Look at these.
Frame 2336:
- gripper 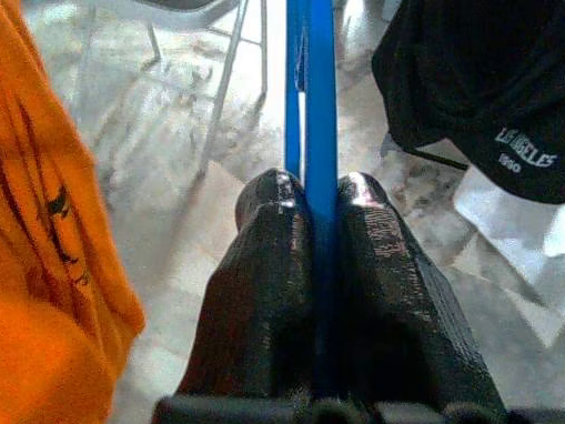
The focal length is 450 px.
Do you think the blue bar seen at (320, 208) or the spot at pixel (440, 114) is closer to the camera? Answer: the blue bar seen at (320, 208)
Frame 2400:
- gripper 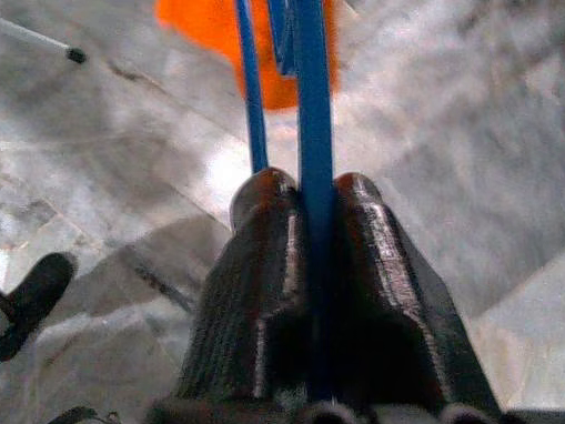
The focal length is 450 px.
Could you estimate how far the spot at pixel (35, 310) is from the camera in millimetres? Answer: 707 mm
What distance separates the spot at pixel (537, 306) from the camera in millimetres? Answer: 753 mm
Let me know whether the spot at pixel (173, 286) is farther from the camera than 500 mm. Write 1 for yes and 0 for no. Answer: 1
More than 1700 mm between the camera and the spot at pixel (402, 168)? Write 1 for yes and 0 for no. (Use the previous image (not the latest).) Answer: 0
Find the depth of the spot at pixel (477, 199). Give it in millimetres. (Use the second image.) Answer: 800 mm
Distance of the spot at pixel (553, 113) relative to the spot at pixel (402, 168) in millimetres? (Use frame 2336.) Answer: 569 mm
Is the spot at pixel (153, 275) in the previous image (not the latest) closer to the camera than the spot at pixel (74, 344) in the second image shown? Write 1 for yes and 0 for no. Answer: 0
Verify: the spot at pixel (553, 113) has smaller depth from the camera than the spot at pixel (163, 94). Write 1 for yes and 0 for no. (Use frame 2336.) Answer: 1
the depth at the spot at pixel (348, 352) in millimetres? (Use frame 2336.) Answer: 66 mm
